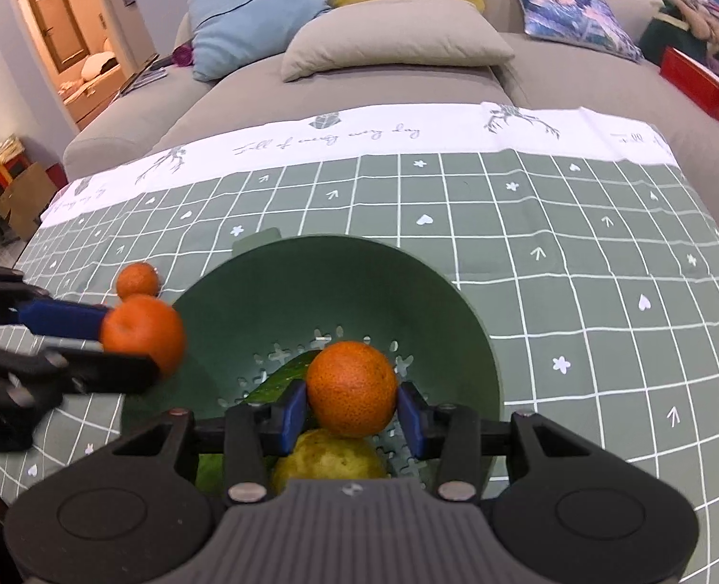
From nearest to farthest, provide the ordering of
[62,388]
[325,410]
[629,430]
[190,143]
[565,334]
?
[62,388], [325,410], [629,430], [565,334], [190,143]

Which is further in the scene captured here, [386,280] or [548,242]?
[548,242]

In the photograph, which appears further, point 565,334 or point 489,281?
point 489,281

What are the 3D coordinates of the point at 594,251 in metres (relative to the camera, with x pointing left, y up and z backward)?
(-0.208, 0.038, -0.264)

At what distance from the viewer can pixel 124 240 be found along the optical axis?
39.7 cm

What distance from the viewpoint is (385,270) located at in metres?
0.202

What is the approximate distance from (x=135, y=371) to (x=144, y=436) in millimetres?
54

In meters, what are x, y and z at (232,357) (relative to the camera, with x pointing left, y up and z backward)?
(0.087, -0.044, -0.230)

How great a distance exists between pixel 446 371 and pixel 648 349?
0.563 feet

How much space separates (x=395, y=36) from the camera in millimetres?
527

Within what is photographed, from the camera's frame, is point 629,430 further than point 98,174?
No

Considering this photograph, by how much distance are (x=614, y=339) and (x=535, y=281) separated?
7.9 centimetres

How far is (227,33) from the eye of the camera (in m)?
0.763

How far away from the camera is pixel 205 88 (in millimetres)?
819

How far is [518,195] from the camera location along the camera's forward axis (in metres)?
0.322

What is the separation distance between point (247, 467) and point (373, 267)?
153mm

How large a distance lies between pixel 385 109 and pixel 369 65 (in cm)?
19.6

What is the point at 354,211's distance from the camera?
340 millimetres

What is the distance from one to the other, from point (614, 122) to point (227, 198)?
1.888ft

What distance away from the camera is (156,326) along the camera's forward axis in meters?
0.132

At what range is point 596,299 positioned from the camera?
23.6cm

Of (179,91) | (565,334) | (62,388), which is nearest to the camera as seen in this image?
(62,388)

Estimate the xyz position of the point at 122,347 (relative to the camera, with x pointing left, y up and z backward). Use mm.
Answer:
(96, -22, -121)
